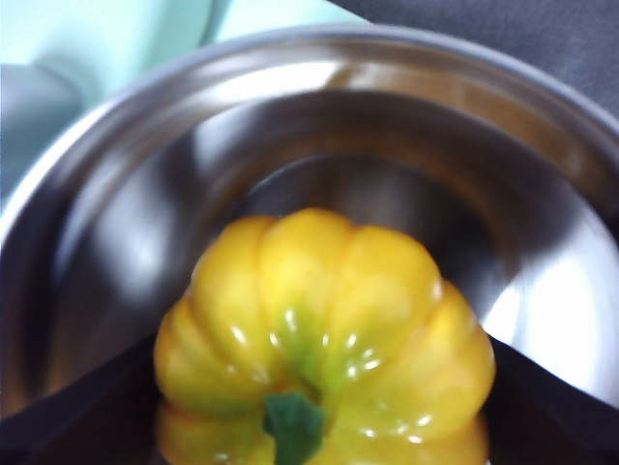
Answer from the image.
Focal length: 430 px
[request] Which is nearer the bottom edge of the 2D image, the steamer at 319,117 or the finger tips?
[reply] the finger tips
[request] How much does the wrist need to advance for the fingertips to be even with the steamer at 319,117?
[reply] ~2.4cm
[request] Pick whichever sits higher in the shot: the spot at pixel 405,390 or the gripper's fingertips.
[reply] the gripper's fingertips
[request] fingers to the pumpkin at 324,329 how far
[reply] ~4.5cm
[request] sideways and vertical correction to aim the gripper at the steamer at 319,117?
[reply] left by 0.0cm, up by 5.7cm
